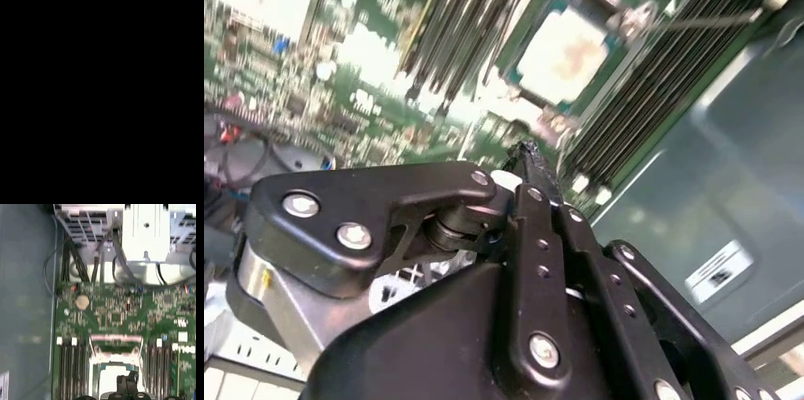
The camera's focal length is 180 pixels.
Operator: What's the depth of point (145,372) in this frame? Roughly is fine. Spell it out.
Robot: Twenty-five centimetres
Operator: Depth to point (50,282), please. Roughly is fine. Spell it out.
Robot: Twenty-six centimetres
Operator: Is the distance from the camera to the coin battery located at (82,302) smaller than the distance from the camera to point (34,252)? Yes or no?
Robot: No
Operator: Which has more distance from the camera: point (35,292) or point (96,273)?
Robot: Point (96,273)
